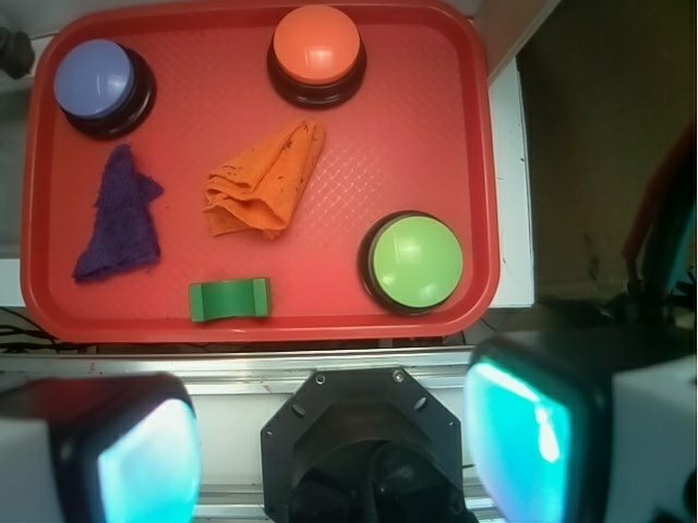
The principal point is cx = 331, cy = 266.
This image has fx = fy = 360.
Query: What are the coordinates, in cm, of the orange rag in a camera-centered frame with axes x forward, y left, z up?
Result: (26.2, 5.0, 6.1)
